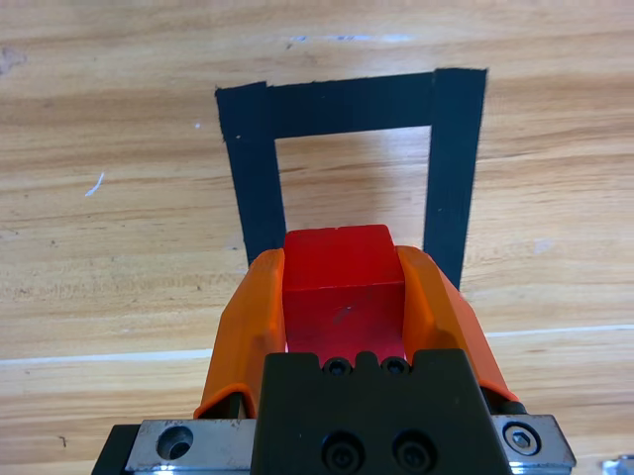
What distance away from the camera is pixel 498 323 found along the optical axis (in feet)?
0.661

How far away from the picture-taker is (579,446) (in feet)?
0.822

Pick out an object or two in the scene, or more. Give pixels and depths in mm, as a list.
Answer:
- tape rectangle [451,168]: 163 mm
- red cube [342,291]: 119 mm

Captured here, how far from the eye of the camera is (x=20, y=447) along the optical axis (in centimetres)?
24.8

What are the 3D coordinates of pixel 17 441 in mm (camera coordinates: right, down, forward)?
(-190, 128, 245)

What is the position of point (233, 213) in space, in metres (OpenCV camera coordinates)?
(-0.036, -0.012, 0.172)

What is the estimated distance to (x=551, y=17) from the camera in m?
0.136

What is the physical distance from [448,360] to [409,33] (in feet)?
0.381

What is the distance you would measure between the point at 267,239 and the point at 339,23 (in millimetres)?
92

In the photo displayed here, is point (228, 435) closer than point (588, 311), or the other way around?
point (228, 435)

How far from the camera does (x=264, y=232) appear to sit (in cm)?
17.6

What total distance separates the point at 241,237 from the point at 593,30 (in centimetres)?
15.8

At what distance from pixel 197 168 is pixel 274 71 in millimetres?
51

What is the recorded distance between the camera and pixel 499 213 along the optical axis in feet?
0.565

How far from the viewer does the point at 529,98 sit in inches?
5.88

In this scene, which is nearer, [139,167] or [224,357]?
[224,357]

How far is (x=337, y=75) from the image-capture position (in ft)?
0.477

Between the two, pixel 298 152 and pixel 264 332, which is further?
pixel 298 152
